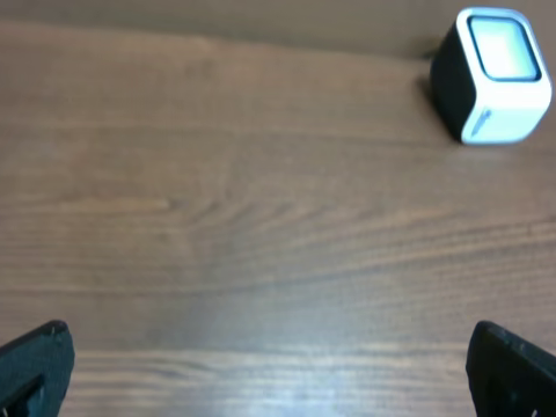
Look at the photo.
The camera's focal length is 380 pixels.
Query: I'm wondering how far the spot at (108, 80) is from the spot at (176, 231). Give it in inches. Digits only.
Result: 8.0
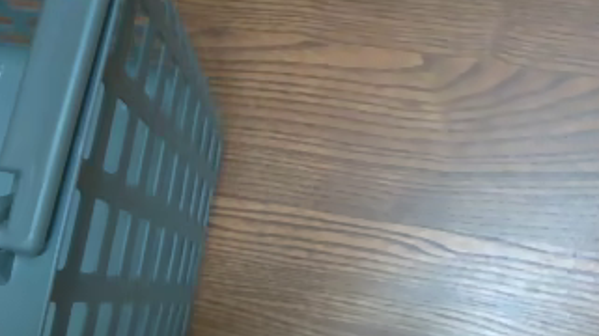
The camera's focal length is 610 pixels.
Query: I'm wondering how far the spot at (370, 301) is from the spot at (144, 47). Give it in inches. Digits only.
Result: 9.3
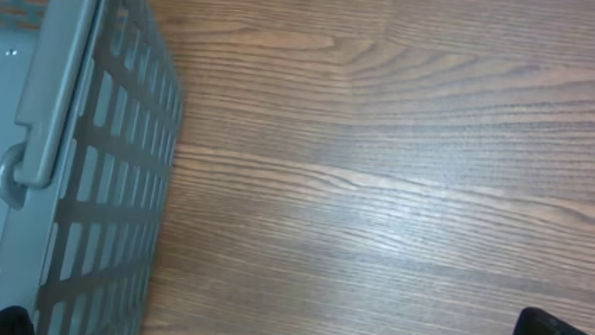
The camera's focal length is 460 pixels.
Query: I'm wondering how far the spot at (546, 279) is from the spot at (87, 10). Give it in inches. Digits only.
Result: 16.0
